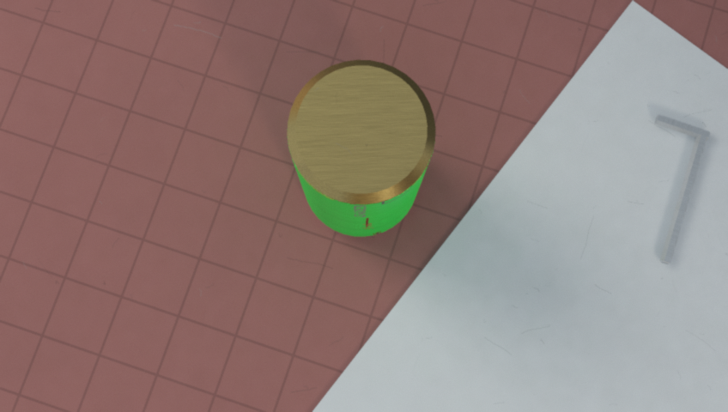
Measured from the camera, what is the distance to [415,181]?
0.37 m

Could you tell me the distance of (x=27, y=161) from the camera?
1.619 ft

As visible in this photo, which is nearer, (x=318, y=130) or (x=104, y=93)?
(x=318, y=130)

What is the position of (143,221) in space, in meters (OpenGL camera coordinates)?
(-0.127, -0.009, -0.488)

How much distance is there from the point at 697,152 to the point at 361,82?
0.740 ft

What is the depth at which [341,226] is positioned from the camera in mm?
452

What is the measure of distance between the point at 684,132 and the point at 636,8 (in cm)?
8.1

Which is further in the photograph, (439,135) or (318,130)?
(439,135)

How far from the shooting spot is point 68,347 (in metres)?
0.48

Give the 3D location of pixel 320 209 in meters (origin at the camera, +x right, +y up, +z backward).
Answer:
(-0.022, -0.002, -0.428)

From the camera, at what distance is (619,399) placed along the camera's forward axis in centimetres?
47.2

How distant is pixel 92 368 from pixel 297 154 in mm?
196

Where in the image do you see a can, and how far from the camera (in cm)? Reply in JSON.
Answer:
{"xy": [360, 145], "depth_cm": 37.1}

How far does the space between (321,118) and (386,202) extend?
4.8cm

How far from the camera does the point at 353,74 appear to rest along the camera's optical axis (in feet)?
1.24

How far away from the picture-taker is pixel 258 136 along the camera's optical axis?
1.629ft

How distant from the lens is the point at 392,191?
370 mm

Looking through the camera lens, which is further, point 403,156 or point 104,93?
point 104,93
